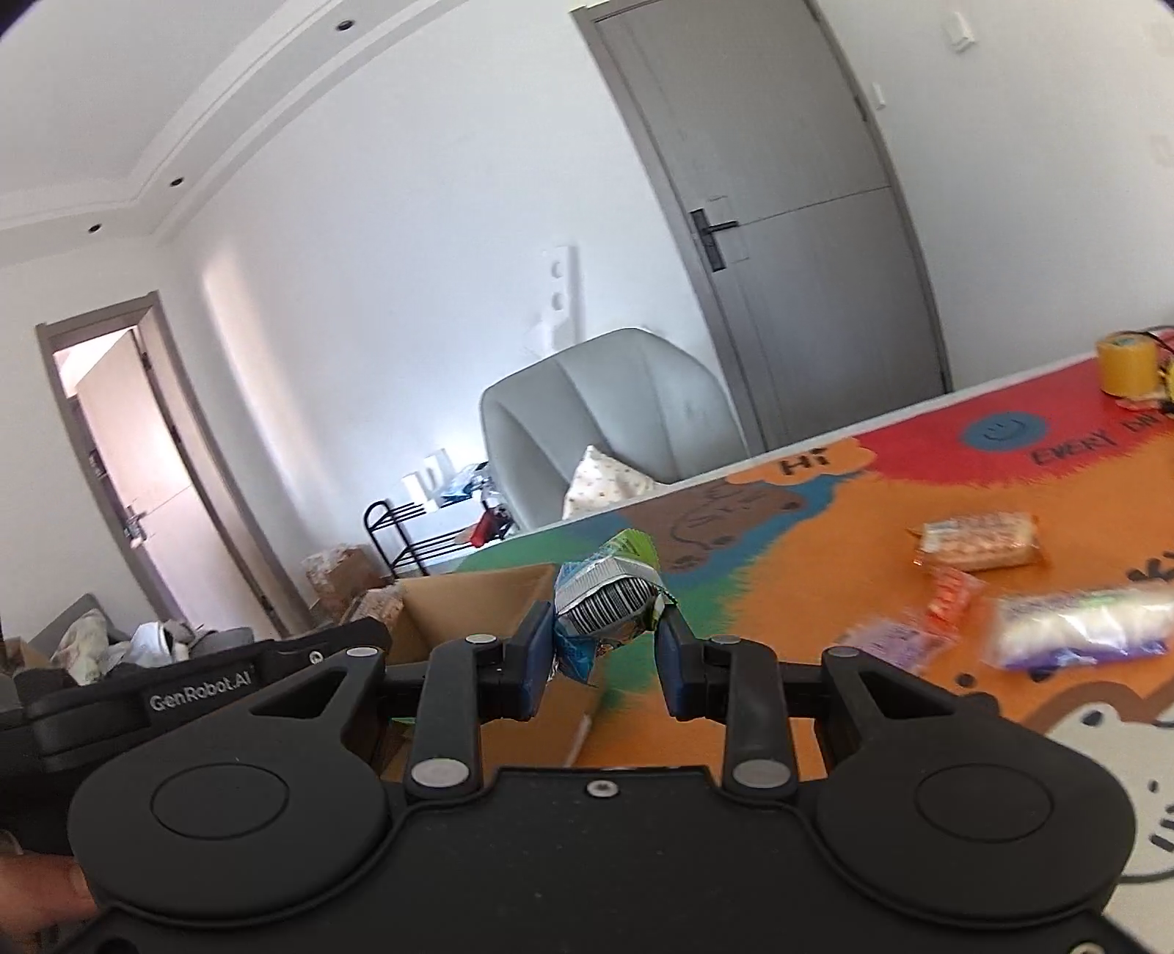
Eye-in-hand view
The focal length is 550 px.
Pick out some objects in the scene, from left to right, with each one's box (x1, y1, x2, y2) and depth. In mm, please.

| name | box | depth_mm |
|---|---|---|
| cardboard box | [303, 547, 384, 622] | 2373 |
| black metal rack | [363, 500, 511, 579] | 2434 |
| cardboard box | [382, 565, 604, 781] | 380 |
| gray chair | [481, 328, 747, 529] | 1054 |
| white patterned pillow | [563, 445, 662, 520] | 969 |
| gray door | [588, 0, 944, 448] | 1613 |
| purple plastic packet | [839, 618, 941, 673] | 246 |
| packaged brown snack | [914, 512, 1040, 572] | 292 |
| red candy packet | [923, 567, 985, 641] | 268 |

